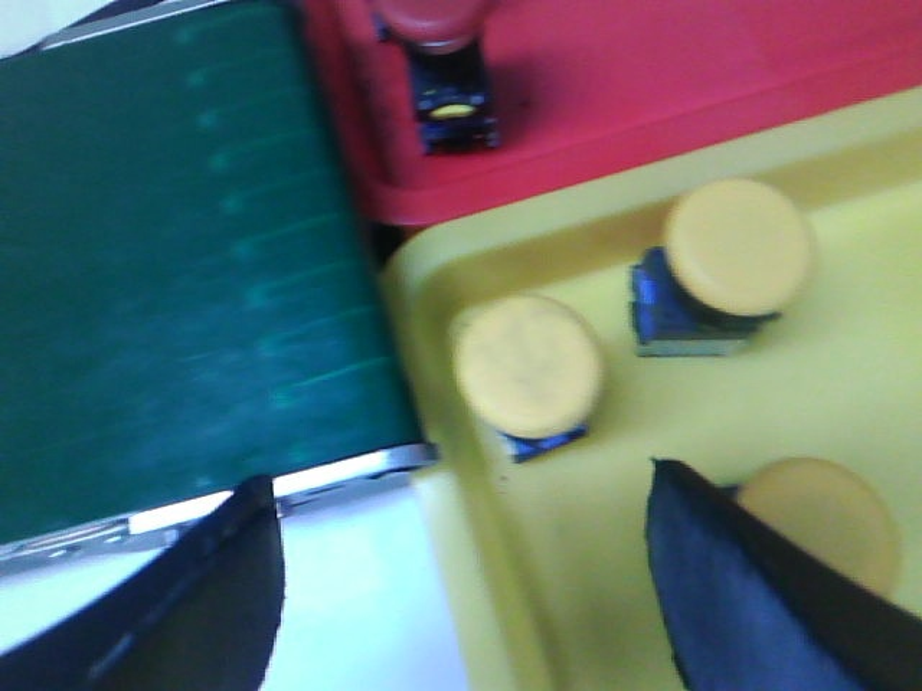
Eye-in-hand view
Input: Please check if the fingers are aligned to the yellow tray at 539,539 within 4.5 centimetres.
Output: No.
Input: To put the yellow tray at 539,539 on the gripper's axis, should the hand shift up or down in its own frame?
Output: Down.
